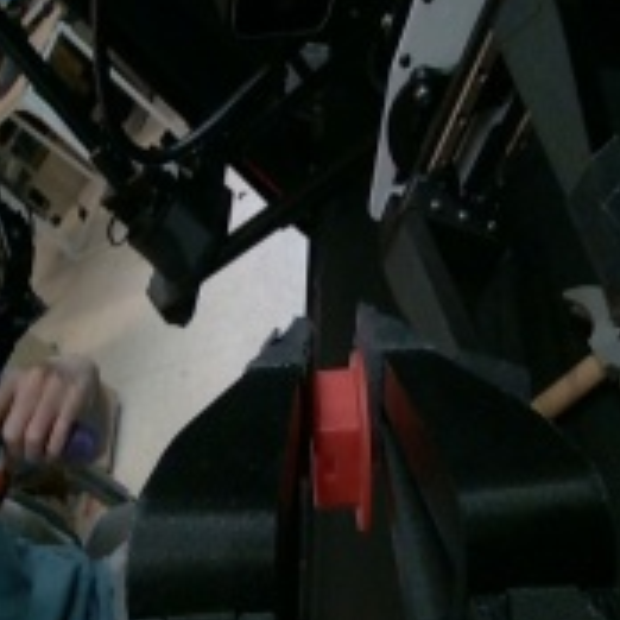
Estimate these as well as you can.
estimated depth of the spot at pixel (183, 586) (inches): 2.8
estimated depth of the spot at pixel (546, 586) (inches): 2.9
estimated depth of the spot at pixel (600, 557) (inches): 2.8
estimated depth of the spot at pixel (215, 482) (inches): 3.1
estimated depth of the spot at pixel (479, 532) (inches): 2.8
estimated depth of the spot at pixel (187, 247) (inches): 32.9
